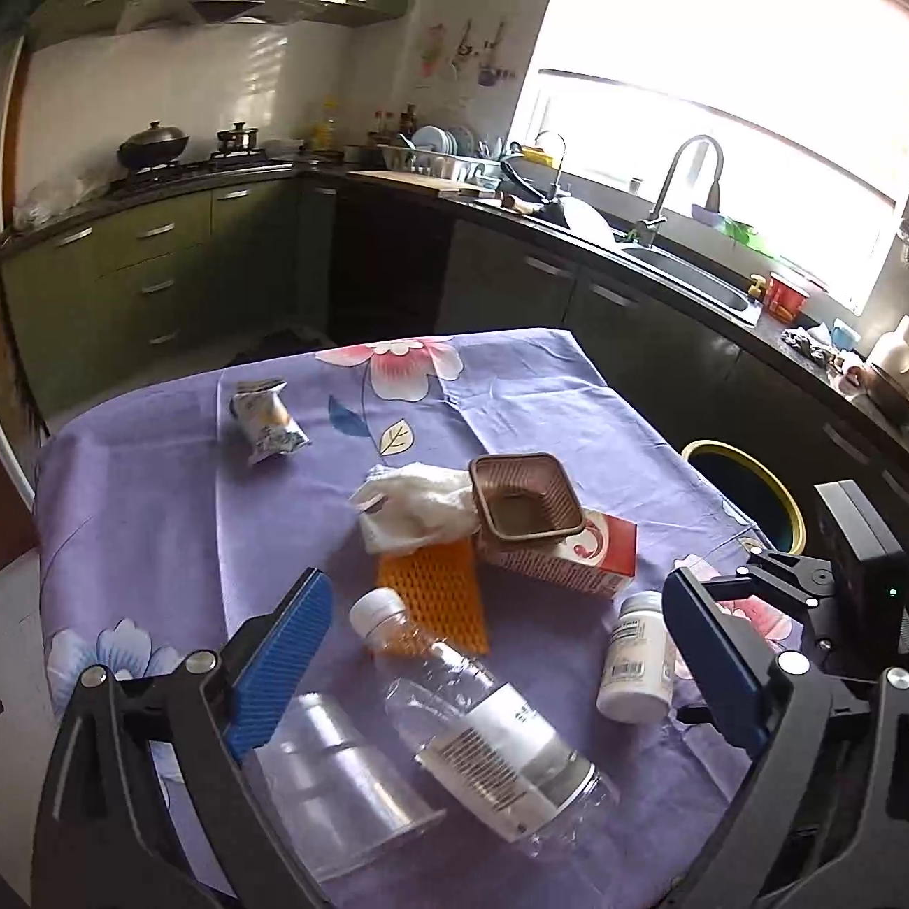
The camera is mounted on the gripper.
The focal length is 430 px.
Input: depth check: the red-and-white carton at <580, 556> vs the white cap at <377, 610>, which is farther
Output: In terms of distance to the camera, between the red-and-white carton at <580, 556> and the white cap at <377, 610> the larger belongs to the red-and-white carton.
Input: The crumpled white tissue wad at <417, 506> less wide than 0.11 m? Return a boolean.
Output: True
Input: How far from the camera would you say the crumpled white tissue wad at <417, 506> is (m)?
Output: The range from the camera to the crumpled white tissue wad at <417, 506> is 0.28 m.
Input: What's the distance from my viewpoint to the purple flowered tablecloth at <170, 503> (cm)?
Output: The purple flowered tablecloth at <170, 503> is at a depth of 26 cm.
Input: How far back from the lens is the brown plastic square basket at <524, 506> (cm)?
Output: The z-distance from the camera to the brown plastic square basket at <524, 506> is 31 cm.
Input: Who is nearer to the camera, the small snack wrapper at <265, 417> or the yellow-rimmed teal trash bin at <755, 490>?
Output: Out of the small snack wrapper at <265, 417> and the yellow-rimmed teal trash bin at <755, 490>, closest to the camera is the small snack wrapper.
